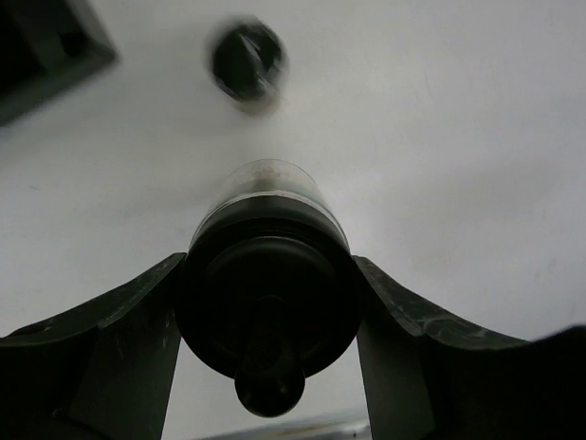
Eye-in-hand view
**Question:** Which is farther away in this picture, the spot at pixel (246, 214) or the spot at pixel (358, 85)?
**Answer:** The spot at pixel (358, 85) is more distant.

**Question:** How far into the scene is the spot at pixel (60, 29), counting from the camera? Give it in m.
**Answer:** Approximately 0.235 m.

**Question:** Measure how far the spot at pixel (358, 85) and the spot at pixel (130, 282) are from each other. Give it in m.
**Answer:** Just about 0.249 m.

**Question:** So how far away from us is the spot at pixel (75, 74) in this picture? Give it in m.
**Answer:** The camera is 0.263 m from the spot at pixel (75, 74).

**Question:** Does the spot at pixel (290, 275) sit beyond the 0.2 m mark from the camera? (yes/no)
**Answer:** no

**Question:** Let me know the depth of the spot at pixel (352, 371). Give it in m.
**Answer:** It's about 0.349 m away.

